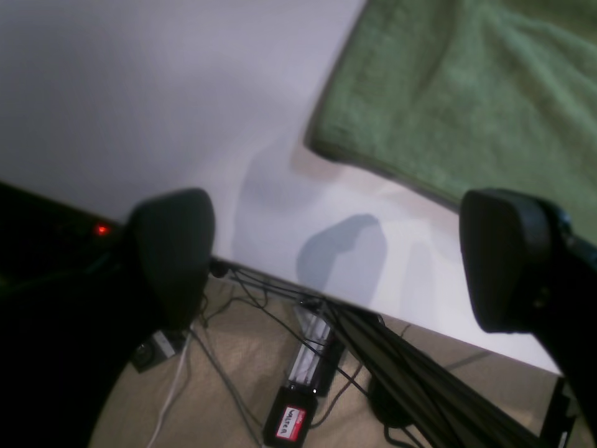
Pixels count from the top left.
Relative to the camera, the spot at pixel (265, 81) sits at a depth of 6 inches.
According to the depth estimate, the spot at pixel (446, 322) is 6 inches from the camera.
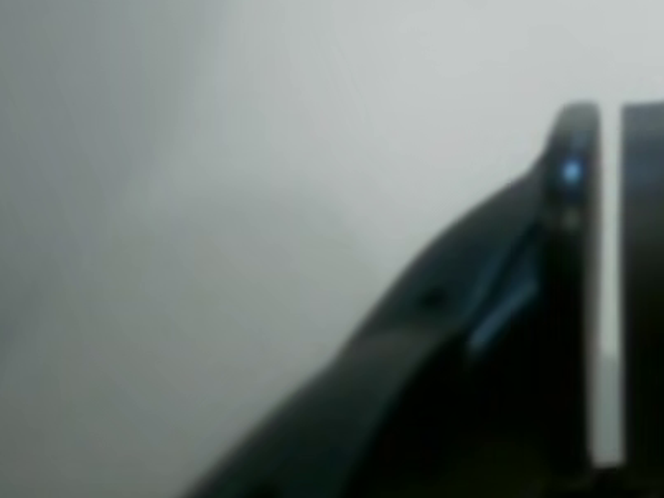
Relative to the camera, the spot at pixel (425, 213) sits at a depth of 7 inches.
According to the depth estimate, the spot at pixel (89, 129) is 9 inches from the camera.
